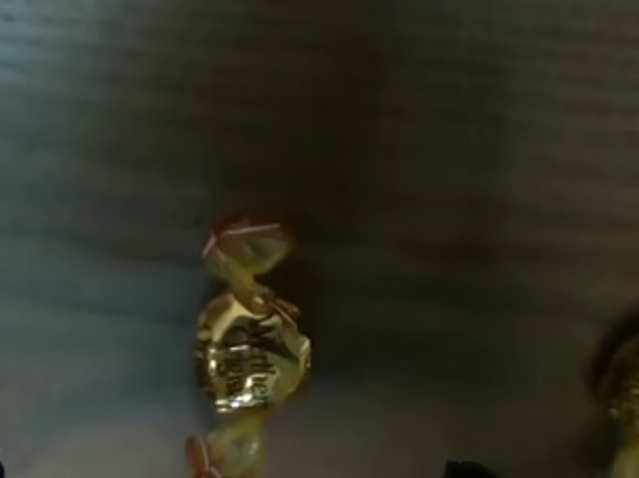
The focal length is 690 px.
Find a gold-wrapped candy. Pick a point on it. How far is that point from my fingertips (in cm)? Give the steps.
Where the fingertips would meet: at (232, 465), depth ≈ 9.9 cm
Gold-wrapped candy: at (249, 340), depth ≈ 12.4 cm
Ahead = object depth - fingertip depth = 12.4 - 9.9 = 2.5 cm
Right of the fingertips ≈ 0.3 cm
Down from the fingertips ≈ -1.5 cm
Straight-line distance = √(ahead² + right² + down²) = √(2.5² + 0.3² + (-1.5)²) = 2.9 cm
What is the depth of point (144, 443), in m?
0.142
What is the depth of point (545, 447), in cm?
14.3
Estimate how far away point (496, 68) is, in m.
0.117
